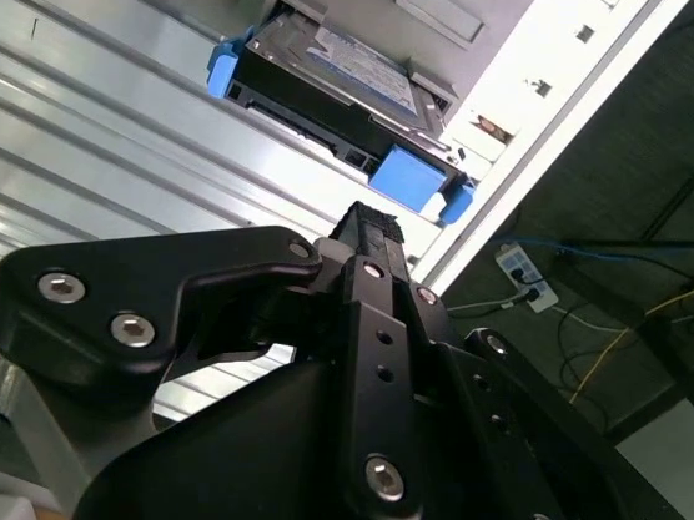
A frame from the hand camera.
The point at (559, 241) — depth? [centimetres] Tell me briefly.

The camera is 132.7 cm from the point at (559, 241).

The point at (552, 135) — depth? [centimetres] Tell me briefly.

The camera is 35.3 cm from the point at (552, 135).

The point at (441, 488) — depth? [centimetres] Tell me briefly.

The camera is 7.8 cm from the point at (441, 488).

The point at (457, 311) — depth? [centimetres] Tell me briefly.

The camera is 146.2 cm from the point at (457, 311).

The point at (442, 75) — depth? [centimetres] Tell me briefly.

The camera is 32.4 cm from the point at (442, 75).

The point at (192, 193) — depth? [centimetres] Tell me briefly.

The camera is 38.5 cm from the point at (192, 193).

What's the camera's distance to the point at (612, 228)? [centimetres] Tell me briefly.

It's roughly 130.3 cm from the lens.

How far is it from the point at (457, 311) over to the point at (559, 241)? [centimetres] Tell me briefly.

Best guess: 34.3 cm.

